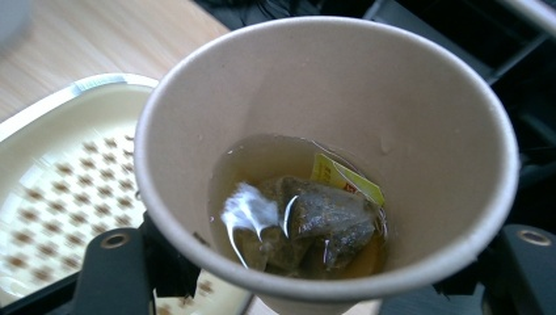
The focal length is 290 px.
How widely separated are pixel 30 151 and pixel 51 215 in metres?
0.034

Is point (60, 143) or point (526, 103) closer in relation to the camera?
point (60, 143)

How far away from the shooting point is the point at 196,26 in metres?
0.429

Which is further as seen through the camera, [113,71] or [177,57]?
[177,57]

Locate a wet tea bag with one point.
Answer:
[308,222]

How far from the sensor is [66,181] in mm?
153

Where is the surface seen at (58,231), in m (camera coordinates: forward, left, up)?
(0.141, 0.109, -0.037)

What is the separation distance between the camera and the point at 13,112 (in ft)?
0.872

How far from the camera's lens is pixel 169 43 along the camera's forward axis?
38.9 cm

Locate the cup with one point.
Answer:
(328, 151)

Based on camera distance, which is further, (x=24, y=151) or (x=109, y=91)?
(x=109, y=91)

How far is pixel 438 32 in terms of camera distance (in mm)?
1661

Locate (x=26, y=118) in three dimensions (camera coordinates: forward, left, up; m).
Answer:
(0.140, 0.124, 0.019)

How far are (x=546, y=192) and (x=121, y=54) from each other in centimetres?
129.6

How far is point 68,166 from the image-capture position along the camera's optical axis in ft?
0.515

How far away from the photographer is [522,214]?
41.73 inches

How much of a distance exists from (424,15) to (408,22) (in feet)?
0.333

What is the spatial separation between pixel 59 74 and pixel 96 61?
0.042 meters

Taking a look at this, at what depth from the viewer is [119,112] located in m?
0.177
